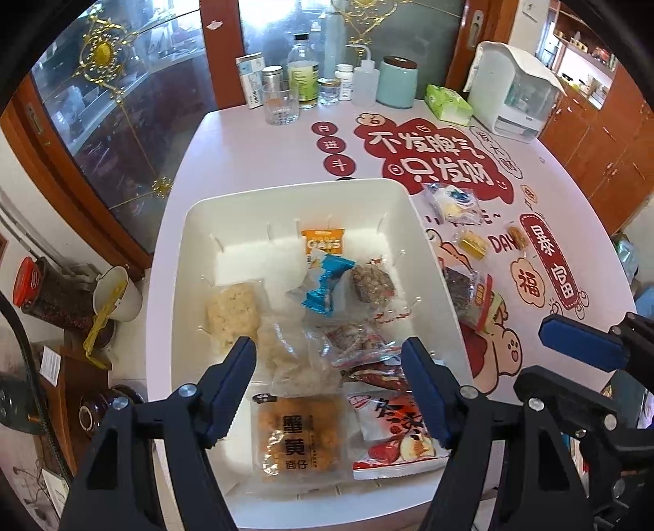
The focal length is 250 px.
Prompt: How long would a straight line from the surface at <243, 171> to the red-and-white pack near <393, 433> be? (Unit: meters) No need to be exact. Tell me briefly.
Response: Best guess: 0.42 m.

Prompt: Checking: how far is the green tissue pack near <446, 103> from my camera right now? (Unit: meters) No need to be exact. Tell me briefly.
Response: Roughly 0.47 m.

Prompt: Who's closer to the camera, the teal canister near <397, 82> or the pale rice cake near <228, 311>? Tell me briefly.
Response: The pale rice cake is closer.

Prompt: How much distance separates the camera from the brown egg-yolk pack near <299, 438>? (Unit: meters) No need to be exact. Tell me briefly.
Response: 0.18 m from the camera.

